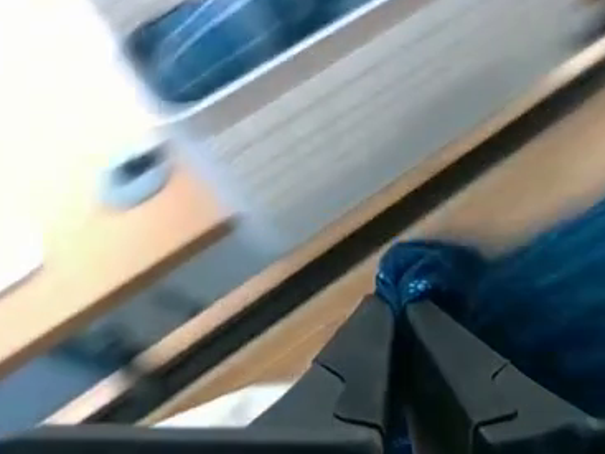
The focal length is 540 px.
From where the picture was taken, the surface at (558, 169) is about 0.44 metres away.
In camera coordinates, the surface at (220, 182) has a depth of 0.33 metres.
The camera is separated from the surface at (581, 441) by 0.04 metres.
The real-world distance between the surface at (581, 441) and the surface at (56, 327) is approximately 0.48 metres.
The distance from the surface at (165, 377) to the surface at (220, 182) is 0.17 metres.
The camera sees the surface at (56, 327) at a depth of 0.46 metres.
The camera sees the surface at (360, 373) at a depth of 0.07 metres.
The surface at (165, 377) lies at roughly 0.41 metres from the camera.
